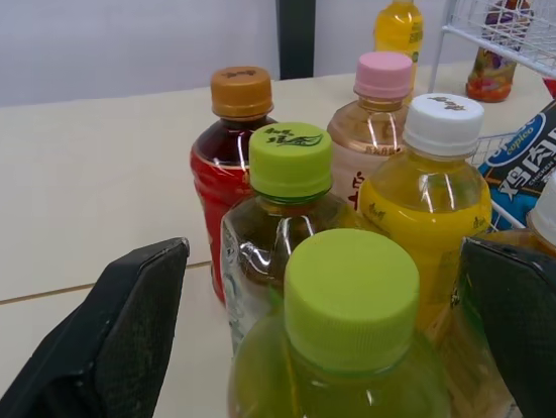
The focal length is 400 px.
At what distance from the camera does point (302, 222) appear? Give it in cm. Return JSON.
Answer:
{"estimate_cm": 15.3}
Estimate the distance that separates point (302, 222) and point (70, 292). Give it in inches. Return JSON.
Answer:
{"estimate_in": 8.7}
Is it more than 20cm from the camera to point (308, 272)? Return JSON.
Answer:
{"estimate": false}
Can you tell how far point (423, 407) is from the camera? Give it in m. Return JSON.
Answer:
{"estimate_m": 0.088}
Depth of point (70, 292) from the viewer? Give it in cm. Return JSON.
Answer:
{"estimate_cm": 29.2}
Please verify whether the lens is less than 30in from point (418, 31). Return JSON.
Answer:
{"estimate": true}
